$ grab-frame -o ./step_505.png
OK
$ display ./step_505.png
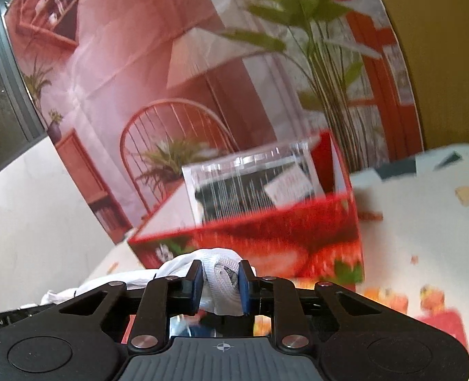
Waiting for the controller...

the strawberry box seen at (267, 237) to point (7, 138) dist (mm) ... 1522
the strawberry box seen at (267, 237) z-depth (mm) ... 270
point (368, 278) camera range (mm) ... 274
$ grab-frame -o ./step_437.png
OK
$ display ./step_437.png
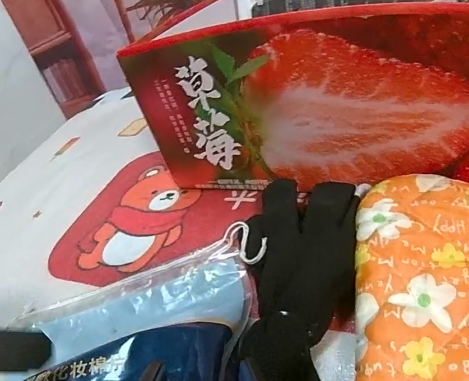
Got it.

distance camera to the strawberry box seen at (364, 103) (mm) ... 236
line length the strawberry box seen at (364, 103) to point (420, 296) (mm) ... 116
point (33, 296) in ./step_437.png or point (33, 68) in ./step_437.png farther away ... point (33, 68) in ./step_437.png
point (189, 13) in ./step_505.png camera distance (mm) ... 538
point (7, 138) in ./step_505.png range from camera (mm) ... 993
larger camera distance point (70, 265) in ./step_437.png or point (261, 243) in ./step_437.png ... point (70, 265) in ./step_437.png
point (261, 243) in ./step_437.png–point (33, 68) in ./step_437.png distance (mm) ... 990
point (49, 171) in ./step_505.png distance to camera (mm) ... 1013
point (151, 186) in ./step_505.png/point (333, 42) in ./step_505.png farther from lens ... point (151, 186) in ./step_505.png
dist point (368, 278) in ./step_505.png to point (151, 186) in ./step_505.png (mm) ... 744
